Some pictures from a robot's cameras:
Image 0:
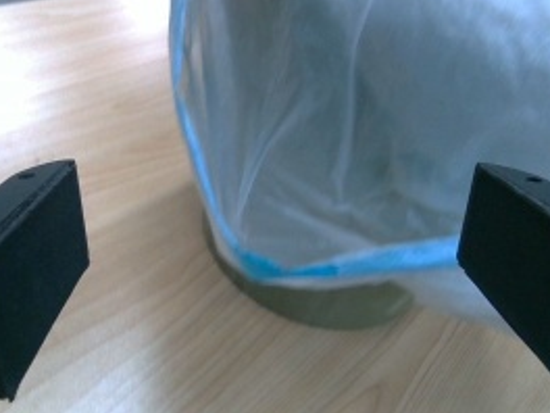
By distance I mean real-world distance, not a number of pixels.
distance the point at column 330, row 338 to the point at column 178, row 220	124 millimeters
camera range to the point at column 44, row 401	208 millimeters
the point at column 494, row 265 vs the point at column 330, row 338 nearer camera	the point at column 494, row 265
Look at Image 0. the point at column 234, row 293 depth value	274 millimeters
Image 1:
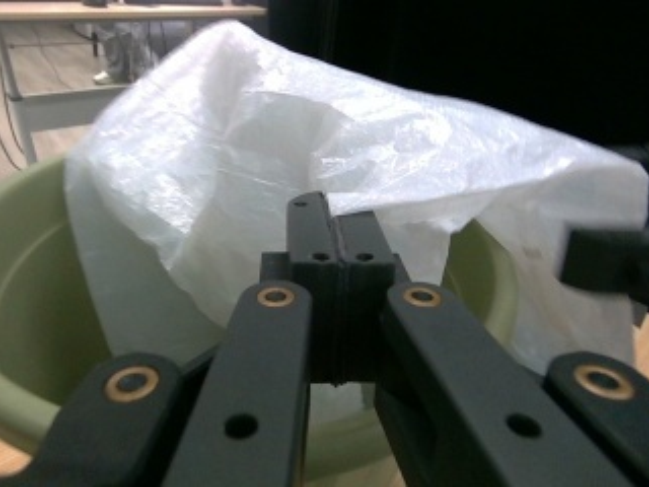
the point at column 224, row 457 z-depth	46 millimeters
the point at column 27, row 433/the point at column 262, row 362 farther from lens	the point at column 27, row 433
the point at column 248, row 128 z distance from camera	172 millimeters
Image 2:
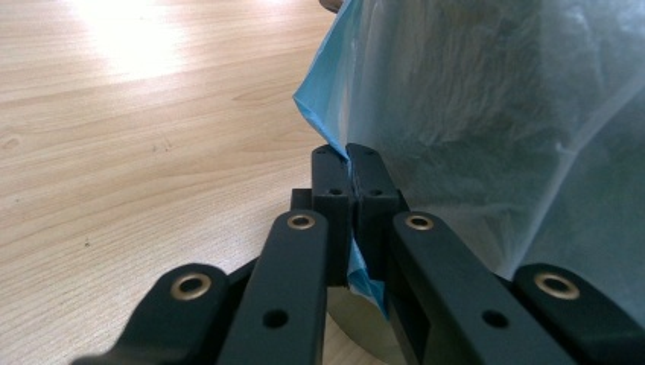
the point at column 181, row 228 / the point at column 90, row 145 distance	90 millimeters
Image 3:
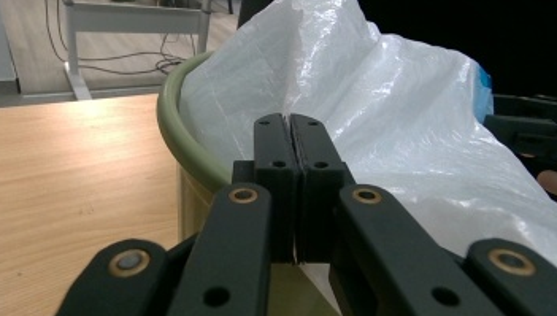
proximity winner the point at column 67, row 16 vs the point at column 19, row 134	the point at column 19, row 134
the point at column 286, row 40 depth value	176 millimeters
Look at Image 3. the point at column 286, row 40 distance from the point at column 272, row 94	33 millimeters
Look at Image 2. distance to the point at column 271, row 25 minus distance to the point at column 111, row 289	202 millimeters
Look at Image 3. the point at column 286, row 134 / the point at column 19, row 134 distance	454 millimeters
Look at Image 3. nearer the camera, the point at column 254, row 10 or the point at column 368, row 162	the point at column 368, row 162
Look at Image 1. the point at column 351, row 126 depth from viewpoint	163 millimeters
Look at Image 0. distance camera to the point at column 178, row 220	304 millimeters
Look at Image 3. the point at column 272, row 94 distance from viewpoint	164 millimeters
